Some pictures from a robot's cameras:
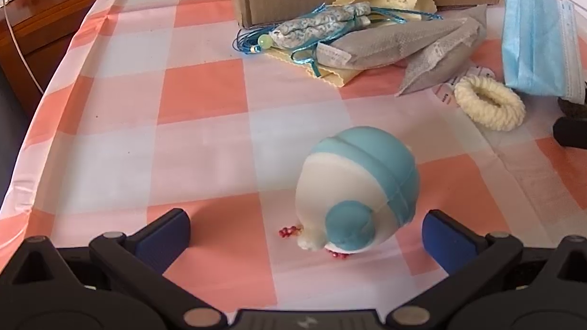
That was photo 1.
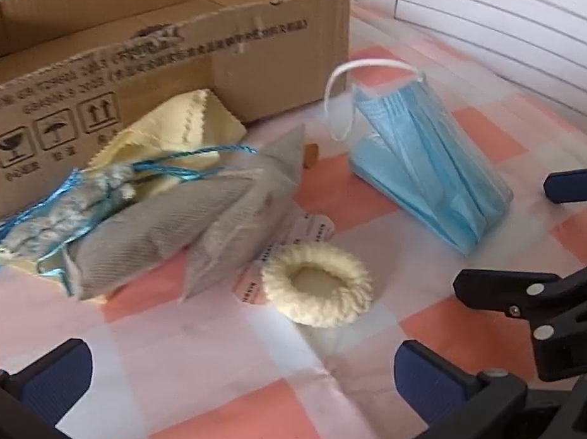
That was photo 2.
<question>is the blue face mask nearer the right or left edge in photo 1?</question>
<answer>right</answer>
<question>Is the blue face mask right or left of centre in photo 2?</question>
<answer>right</answer>
